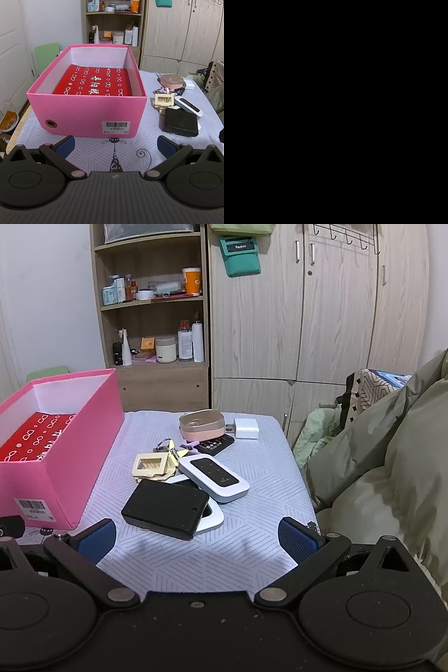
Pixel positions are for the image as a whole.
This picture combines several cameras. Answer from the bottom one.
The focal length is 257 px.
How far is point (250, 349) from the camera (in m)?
1.005
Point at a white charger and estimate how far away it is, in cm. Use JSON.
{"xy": [246, 428], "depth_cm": 42.3}
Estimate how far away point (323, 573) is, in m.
0.063
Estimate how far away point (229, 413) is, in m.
0.505
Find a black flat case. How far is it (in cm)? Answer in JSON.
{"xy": [164, 508], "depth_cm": 27.2}
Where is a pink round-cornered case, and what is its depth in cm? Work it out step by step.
Location: (201, 424)
Edges: (180, 430), (224, 421)
Size in the image = √((224 - 180)² + (430 - 421)²) = 45 px
True size ≈ 7.3 cm
Distance = focal length × true size / size in the image = 257 × 7.3 / 45 = 41.7 cm
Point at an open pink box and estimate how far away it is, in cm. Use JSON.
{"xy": [35, 486], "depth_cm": 22.6}
